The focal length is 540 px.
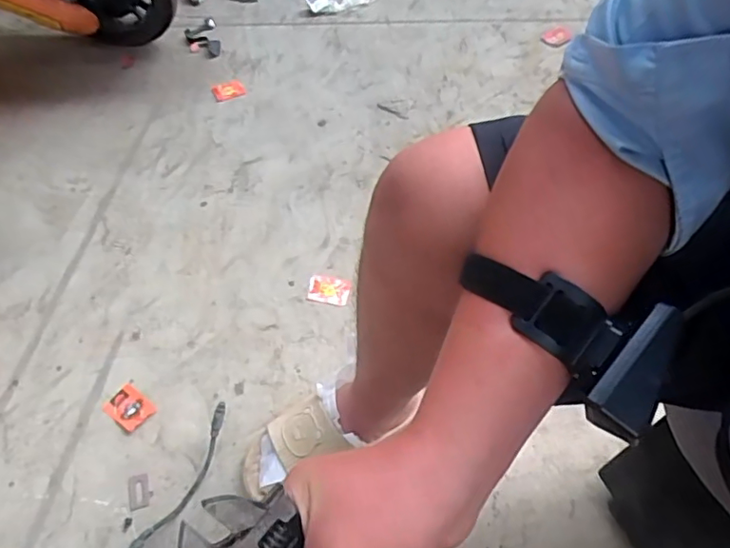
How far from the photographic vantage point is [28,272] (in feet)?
3.064

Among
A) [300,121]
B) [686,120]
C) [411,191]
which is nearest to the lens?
[686,120]

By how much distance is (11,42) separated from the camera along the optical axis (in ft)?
4.192

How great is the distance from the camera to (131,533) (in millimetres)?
728

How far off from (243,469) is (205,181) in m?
0.579

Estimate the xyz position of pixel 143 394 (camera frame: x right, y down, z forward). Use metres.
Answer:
(-0.341, 0.185, 0.833)

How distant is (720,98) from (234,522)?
0.295m

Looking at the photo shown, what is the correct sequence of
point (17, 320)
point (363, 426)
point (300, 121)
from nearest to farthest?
point (363, 426)
point (17, 320)
point (300, 121)

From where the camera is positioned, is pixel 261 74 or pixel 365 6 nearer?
pixel 261 74

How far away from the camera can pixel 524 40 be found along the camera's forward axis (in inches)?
53.12

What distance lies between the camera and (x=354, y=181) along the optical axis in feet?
3.544

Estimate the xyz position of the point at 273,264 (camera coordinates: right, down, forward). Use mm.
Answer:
(-162, -18, 957)

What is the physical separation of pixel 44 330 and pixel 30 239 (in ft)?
0.633

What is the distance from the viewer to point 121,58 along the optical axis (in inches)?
48.61

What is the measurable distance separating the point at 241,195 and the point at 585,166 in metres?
0.855

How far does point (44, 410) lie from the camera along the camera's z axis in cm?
81.8

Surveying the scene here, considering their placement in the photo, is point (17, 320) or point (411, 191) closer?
point (411, 191)

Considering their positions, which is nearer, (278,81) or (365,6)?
(278,81)

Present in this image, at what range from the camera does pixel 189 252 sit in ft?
3.201

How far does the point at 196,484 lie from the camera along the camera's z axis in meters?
0.757

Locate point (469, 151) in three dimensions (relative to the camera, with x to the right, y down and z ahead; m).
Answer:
(0.070, -0.083, 0.366)

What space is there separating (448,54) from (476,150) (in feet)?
3.521

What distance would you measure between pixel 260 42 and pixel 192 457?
963mm
